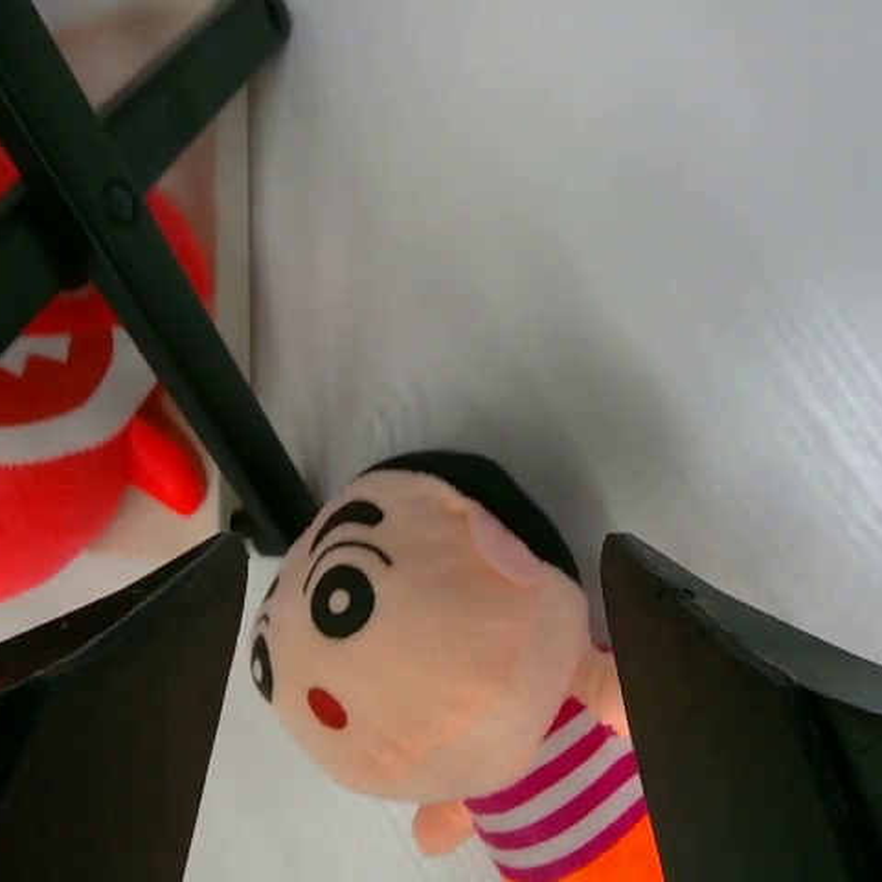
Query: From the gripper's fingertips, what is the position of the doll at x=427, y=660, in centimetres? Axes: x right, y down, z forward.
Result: (0.0, 3.7, 4.5)
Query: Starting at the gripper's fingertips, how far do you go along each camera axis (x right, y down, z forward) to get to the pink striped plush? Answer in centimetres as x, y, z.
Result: (4.0, 8.6, 5.8)
